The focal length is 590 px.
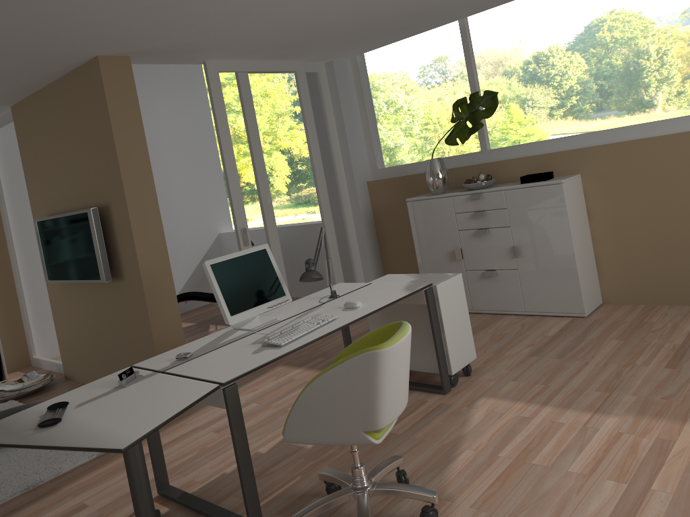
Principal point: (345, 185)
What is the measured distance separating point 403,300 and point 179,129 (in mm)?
5255

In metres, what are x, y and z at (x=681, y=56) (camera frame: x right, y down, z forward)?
(2.47, -0.95, 4.36)

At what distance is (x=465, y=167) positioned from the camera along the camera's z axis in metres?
5.56

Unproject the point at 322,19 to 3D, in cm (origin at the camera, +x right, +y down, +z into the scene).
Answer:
(-17, -125, 449)

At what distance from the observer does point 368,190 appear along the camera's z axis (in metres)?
6.39

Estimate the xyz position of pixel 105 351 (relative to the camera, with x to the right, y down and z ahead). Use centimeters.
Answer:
(-200, 139, 496)

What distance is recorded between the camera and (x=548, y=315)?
482 cm

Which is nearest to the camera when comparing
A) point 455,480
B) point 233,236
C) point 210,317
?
point 455,480

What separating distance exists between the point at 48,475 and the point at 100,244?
162 cm

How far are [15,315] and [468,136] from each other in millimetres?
5085

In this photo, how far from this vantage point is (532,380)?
3642 mm

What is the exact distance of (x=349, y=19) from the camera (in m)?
4.64

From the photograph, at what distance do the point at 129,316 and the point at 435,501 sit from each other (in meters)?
2.98

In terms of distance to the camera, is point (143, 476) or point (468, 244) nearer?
point (143, 476)

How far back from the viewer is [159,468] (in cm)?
308

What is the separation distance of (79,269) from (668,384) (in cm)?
422

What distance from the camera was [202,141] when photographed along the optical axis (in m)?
8.32

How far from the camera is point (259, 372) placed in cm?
476

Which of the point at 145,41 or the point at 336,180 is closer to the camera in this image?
the point at 145,41

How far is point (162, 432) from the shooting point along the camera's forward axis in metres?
3.90

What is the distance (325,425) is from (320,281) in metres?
3.51

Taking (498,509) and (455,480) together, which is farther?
(455,480)

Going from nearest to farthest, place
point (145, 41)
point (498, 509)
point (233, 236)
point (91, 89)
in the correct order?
point (498, 509)
point (145, 41)
point (91, 89)
point (233, 236)
